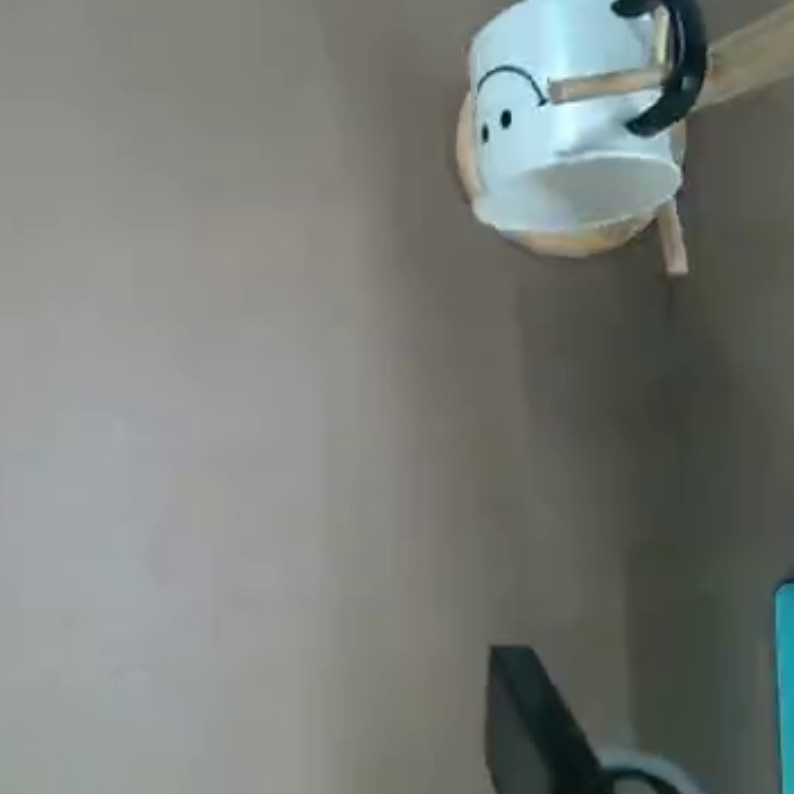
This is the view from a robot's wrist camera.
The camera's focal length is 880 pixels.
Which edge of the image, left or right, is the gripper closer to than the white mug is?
Left
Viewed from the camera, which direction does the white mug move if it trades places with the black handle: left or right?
Right
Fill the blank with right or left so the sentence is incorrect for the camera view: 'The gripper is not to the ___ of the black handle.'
Left
